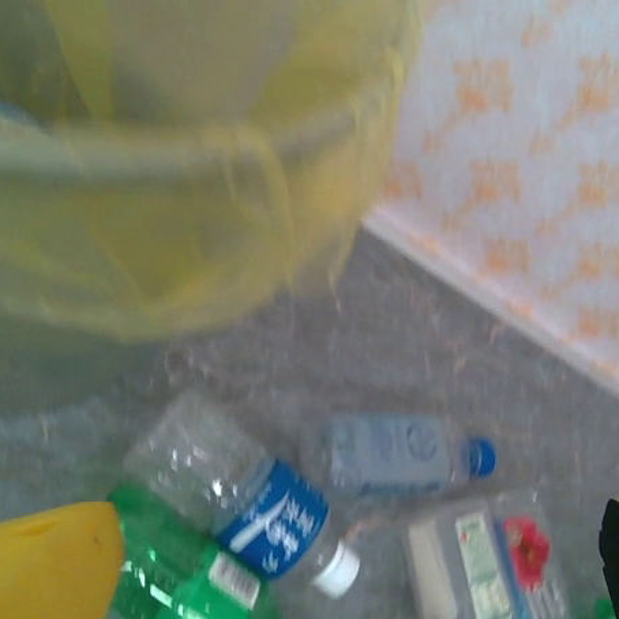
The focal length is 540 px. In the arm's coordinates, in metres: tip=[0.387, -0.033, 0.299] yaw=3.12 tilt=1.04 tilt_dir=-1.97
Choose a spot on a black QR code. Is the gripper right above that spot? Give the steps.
Black QR code: pixel (228, 576)
Where the gripper would land: (104, 579)
Gap right in the picture ≈ 0.055 m
Gap up in the picture ≈ 0.001 m
Picture right, in the arm's axes = (cos(yaw), sin(yaw)) = (cos(3.12), sin(3.12)) = (-1.000, 0.022)
Picture up, in the arm's axes = (-sin(yaw), cos(yaw)) = (-0.022, -1.000)
Move = gap right × picture right + gap up × picture up = 0.055 × (-1.000, 0.022) + 0.001 × (-0.022, -1.000) = (-0.055, 0.000) m
New position = tip + move = (0.387, -0.033) + (-0.055, 0.000) = (0.332, -0.033) m
Distance to move = √((-0.055)² + 0.000²) = 0.055 m
Lined up (within 0.02 m)? 0.055 ≥ 0.02, so no
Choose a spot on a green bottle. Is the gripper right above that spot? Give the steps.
Green bottle: pixel (186, 593)
Where the gripper would land: (104, 579)
Gap right in the picture ≈ 0.033 m
Gap up in the picture ≈ -0.008 m
Picture right, in the arm's axes = (cos(yaw), sin(yaw)) = (cos(3.12), sin(3.12)) = (-1.000, 0.022)
Picture up, in the arm's axes = (-sin(yaw), cos(yaw)) = (-0.022, -1.000)
Move = gap right × picture right + gap up × picture up = 0.033 × (-1.000, 0.022) + (-0.008) × (-0.022, -1.000) = (-0.033, 0.009) m
New position = tip + move = (0.387, -0.033) + (-0.033, 0.009) = (0.354, -0.024) m
Distance to move = √((-0.033)² + 0.009²) = 0.034 m
Lined up (within 0.02 m)? 0.034 ≥ 0.02, so no
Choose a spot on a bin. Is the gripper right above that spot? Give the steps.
Bin: pixel (201, 176)
Where the gripper would land: (104, 579)
Gap right in the picture ≈ -0.035 m (measured in the arm's xy plane; from this camera angle, the point appears right of the landing spot)
Gap up in the picture ≈ 0.072 m
Picture right, in the arm's axes = (cos(yaw), sin(yaw)) = (cos(3.12), sin(3.12)) = (-1.000, 0.022)
Picture up, in the arm's axes = (-sin(yaw), cos(yaw)) = (-0.022, -1.000)
Move = gap right × picture right + gap up × picture up = -0.035 × (-1.000, 0.022) + 0.072 × (-0.022, -1.000) = (0.033, -0.073) m
New position = tip + move = (0.387, -0.033) + (0.033, -0.073) = (0.420, -0.106) m
Distance to move = √(0.033² + (-0.073)²) = 0.080 m
Lined up (within 0.02 m)? 0.080 ≥ 0.02, so no
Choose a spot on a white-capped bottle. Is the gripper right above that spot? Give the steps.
White-capped bottle: pixel (216, 476)
Where the gripper would land: (104, 579)
Gap right in the picture ≈ 0.042 m
Gap up in the picture ≈ 0.054 m
Picture right, in the arm's axes = (cos(yaw), sin(yaw)) = (cos(3.12), sin(3.12)) = (-1.000, 0.022)
Picture up, in the arm's axes = (-sin(yaw), cos(yaw)) = (-0.022, -1.000)
Move = gap right × picture right + gap up × picture up = 0.042 × (-1.000, 0.022) + 0.054 × (-0.022, -1.000) = (-0.043, -0.053) m
New position = tip + move = (0.387, -0.033) + (-0.043, -0.053) = (0.344, -0.086) m
Distance to move = √((-0.043)² + (-0.053)²) = 0.068 m
Lined up (within 0.02 m)? 0.068 ≥ 0.02, so no
